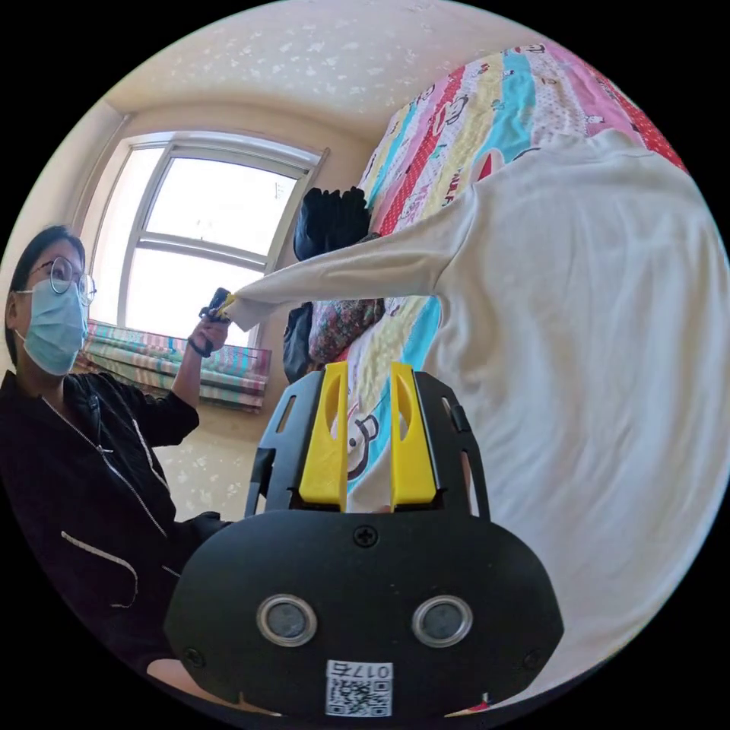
The distance between the camera and the spot at (233, 404) comes out to 169.1 cm.
The spot at (182, 324) lies at roughly 151.2 cm from the camera.
The estimated distance from the spot at (391, 207) to the spot at (464, 277) is 52.1 cm.
From the lens, the spot at (391, 207) is about 57.3 cm away.
The z-distance from the camera to the spot at (464, 277) is 25.9 cm.
Seen from the camera, the spot at (430, 407) lies at a depth of 8.7 cm.
The photo places the spot at (271, 404) at a depth of 189.1 cm.
The actual distance between the spot at (182, 324) and the spot at (233, 404) is close to 90.7 cm.
